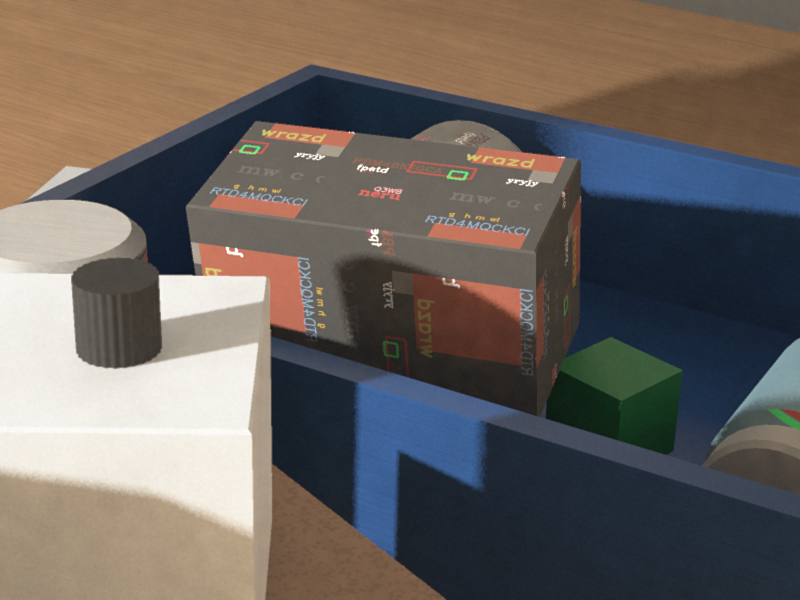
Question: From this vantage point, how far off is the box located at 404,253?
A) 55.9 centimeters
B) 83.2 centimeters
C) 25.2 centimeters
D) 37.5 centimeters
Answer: A

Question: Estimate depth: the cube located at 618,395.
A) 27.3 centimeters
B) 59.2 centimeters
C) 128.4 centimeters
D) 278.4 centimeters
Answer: B

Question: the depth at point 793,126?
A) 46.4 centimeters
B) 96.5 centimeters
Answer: B

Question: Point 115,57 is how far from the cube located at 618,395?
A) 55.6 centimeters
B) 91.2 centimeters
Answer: A

